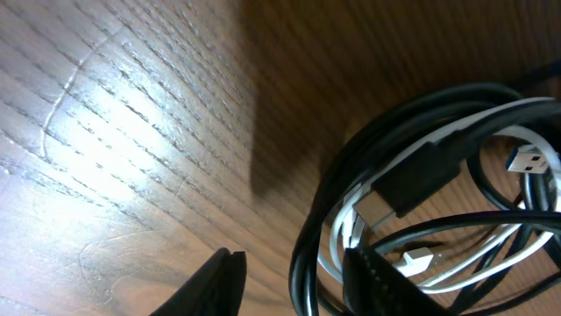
How far is the spot at [460, 261] from me, looking through this camera (millimeters)?
Answer: 157
How far is the spot at [163, 35] from me, looking through this camera (millimeters)?
Answer: 76
How far is the spot at [132, 97] from me, looking through this camera (millimeters)?
Answer: 83
How far is the spot at [449, 82] from me, looking through this camera (millimeters)?
Answer: 96
How far is the spot at [220, 290] from me, looking through this camera (millimeters)?
Answer: 77
How far is the spot at [400, 81] from me, looking through this camera (millimeters)?
Answer: 93
what is distance of the spot at [493, 162] to the camera
Report lengths in millimeters.
Answer: 121
